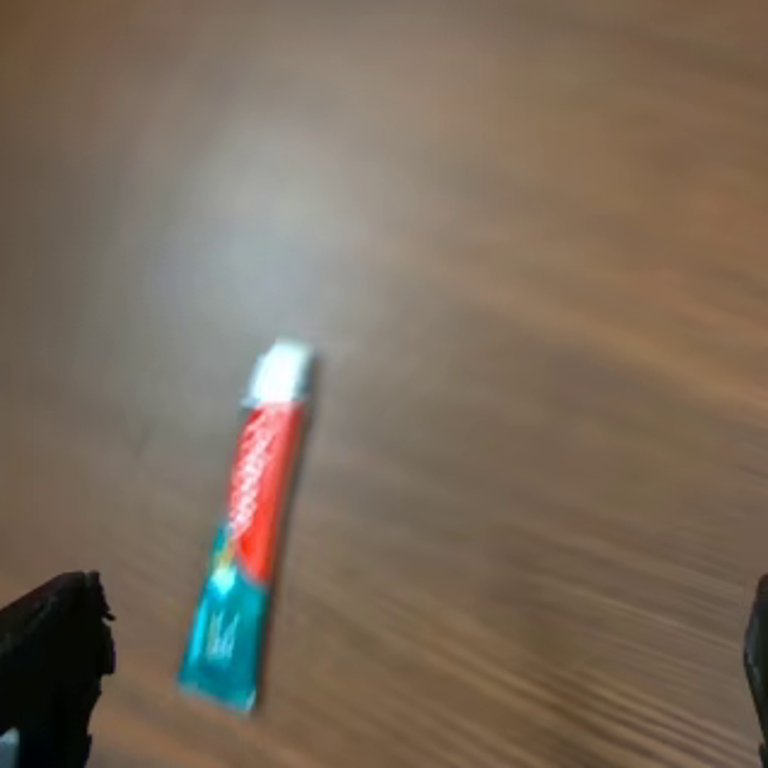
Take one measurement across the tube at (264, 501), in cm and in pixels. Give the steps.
Physical size ≈ 14.9 cm
Edge pixels: (215, 700), (303, 344)
Apparent size = sqrt((303 - 215)^2 + (700 - 344)^2) = 367 px
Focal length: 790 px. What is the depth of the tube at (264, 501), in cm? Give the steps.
Distance from the camera = focal length * physical size / apparent size = 790 * 14.9 / 367 = 32.1 cm
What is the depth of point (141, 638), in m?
0.321
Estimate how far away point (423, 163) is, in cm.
33.8
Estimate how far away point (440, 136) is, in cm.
33.9
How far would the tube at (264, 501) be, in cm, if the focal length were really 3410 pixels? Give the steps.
Distance from the camera = focal length * physical size / apparent size = 3410 * 14.9 / 367 = 138.4 cm
